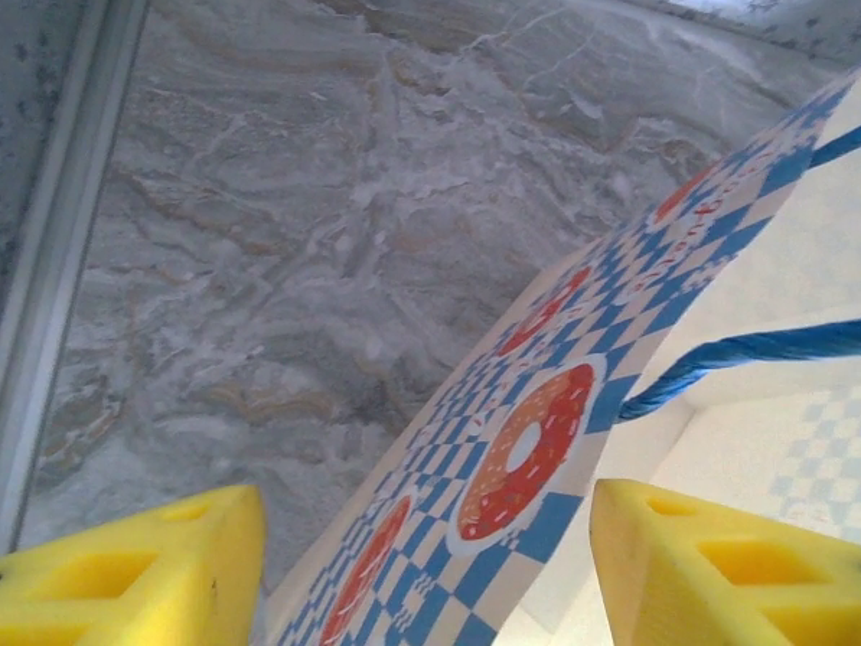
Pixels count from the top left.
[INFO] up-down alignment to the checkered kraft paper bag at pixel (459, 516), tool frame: 3.1 centimetres down
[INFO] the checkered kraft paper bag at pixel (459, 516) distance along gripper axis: 2.9 centimetres
